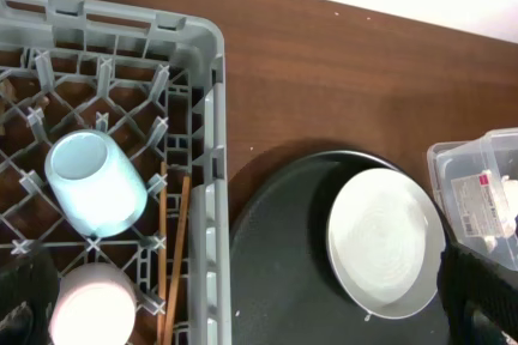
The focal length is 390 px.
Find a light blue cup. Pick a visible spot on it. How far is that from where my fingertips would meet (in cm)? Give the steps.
Where the fingertips would meet: pixel (246, 267), depth: about 9.5 cm
Light blue cup: pixel (96, 182), depth: about 30.4 cm
Ahead = object depth - fingertip depth = 30.4 - 9.5 = 20.9 cm
Right of the fingertips: about -11.9 cm
Down from the fingertips: about 0.7 cm
Distance = sqrt(ahead^2 + right^2 + down^2) = sqrt(20.9^2 + (-11.9)^2 + 0.7^2) = 24.1 cm
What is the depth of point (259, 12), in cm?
56.4
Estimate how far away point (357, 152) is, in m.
0.525
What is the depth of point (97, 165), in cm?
30.7
